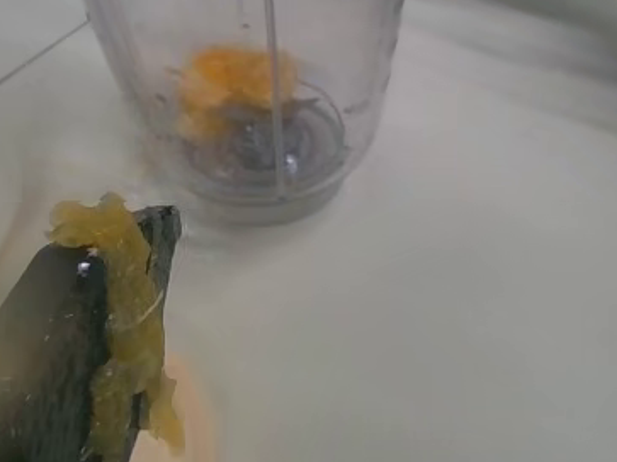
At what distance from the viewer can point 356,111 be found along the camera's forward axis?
0.259 meters

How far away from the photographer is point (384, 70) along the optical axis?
258mm

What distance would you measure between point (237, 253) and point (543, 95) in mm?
187

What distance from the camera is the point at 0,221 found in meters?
0.276

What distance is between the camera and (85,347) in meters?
0.071

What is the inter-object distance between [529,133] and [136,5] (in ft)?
0.695

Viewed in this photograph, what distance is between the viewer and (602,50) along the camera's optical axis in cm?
37.9

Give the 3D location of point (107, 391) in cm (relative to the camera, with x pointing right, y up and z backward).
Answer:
(-2.2, -1.7, -7.6)

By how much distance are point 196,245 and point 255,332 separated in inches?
1.98

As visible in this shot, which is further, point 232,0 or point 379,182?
point 379,182

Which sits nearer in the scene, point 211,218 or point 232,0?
point 232,0

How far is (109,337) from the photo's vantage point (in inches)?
2.99

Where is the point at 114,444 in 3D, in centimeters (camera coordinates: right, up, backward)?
(-2.1, -2.3, -7.8)

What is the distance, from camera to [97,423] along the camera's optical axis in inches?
2.92

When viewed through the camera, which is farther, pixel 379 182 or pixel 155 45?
pixel 379 182

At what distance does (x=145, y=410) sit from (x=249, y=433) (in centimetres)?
15.8

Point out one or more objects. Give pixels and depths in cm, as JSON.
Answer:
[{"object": "blade", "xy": [250, 129], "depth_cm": 23.6}]

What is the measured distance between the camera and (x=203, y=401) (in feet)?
0.793
